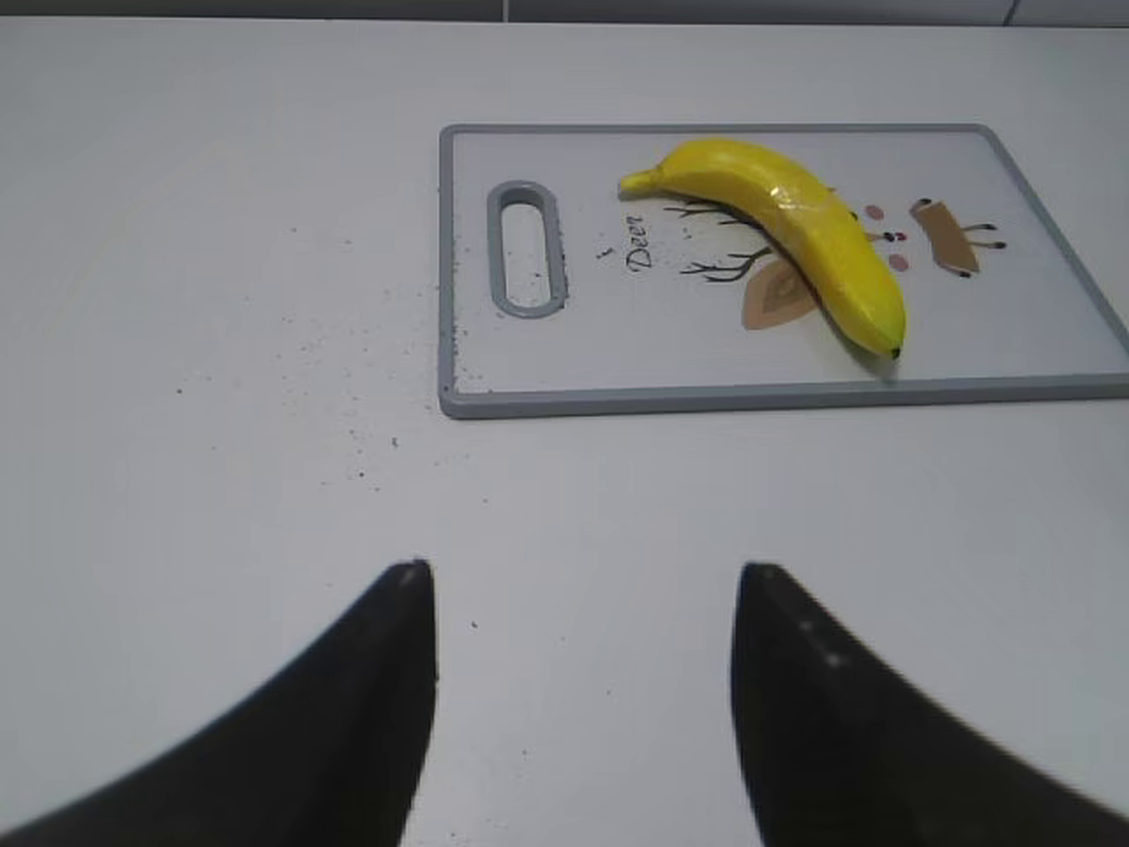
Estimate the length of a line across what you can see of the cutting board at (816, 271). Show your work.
True size ≈ 35.4 cm
Edge pixels: (441, 271), (1087, 271)
Size in the image = 1087 - 441 = 646 px
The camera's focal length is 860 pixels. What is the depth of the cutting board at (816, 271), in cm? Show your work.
Distance from the camera = focal length * true size / size in the image = 860 * 35.4 / 646 = 47.1 cm
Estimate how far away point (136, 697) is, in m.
0.33
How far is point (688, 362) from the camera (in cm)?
42.9
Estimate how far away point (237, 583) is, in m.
0.35
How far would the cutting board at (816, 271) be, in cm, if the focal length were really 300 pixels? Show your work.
Distance from the camera = focal length * true size / size in the image = 300 * 35.4 / 646 = 16.4 cm
